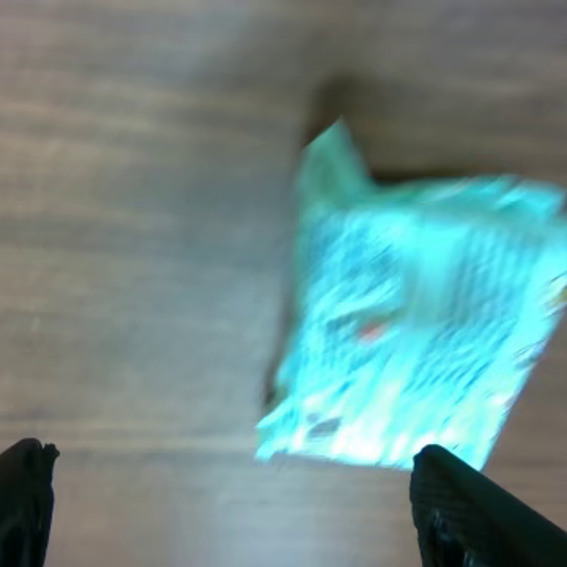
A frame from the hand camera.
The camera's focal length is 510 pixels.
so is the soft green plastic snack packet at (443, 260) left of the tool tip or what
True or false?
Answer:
False
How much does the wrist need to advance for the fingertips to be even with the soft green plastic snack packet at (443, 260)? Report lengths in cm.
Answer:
Around 4.7 centimetres to go.
